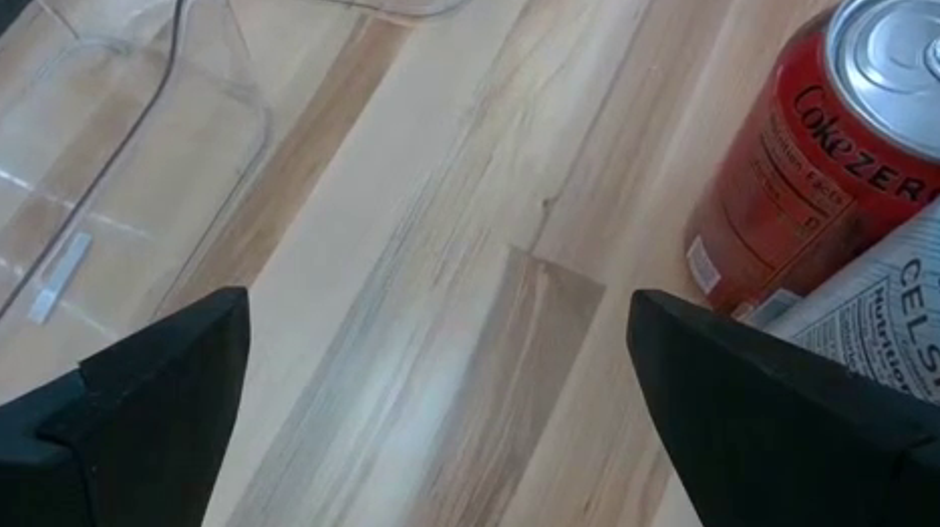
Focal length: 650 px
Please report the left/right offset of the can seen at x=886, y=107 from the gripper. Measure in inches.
It's 3.9 in right.

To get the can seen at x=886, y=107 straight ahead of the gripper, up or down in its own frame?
Shift up.

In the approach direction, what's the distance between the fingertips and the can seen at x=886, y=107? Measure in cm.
Approximately 4.1 cm.

